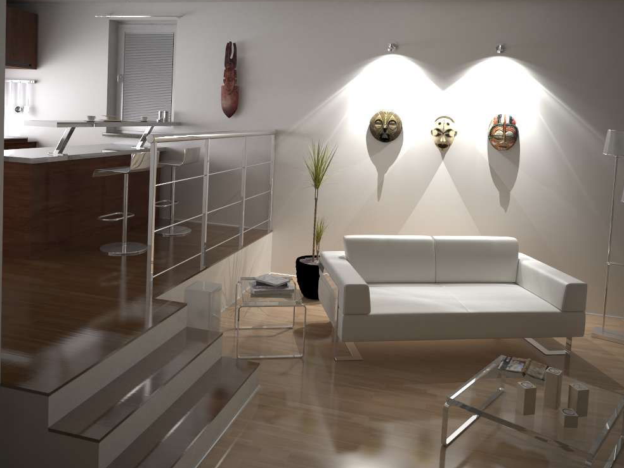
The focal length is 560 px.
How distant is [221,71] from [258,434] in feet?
12.5

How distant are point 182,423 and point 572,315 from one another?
2.76 meters

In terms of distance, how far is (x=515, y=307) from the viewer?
4021 mm

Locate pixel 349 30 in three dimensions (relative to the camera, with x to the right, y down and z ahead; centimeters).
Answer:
(36, -199, 522)

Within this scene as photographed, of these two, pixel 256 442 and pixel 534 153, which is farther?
pixel 534 153

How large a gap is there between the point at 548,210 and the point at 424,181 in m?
1.14

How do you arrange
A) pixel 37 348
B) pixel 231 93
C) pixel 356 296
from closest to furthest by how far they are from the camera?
pixel 37 348 < pixel 356 296 < pixel 231 93

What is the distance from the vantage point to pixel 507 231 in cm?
520

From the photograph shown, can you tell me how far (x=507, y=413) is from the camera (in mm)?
2903

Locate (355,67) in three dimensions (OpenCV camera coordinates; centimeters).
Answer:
(43, -162, 527)

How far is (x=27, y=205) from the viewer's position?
4259 millimetres

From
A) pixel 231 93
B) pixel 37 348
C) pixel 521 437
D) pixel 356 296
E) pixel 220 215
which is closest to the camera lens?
pixel 37 348

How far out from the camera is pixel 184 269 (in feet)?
14.2

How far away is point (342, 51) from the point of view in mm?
5278

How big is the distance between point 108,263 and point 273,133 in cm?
205

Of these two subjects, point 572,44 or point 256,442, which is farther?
point 572,44

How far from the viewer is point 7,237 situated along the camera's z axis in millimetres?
4362

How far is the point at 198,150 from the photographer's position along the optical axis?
5461 mm

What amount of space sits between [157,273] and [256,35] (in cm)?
270

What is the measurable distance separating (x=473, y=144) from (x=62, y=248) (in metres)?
3.72

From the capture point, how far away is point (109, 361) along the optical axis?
2867 mm

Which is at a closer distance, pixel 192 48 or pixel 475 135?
pixel 475 135

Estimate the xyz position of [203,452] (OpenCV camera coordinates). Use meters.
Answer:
(-0.52, 1.04, 2.87)
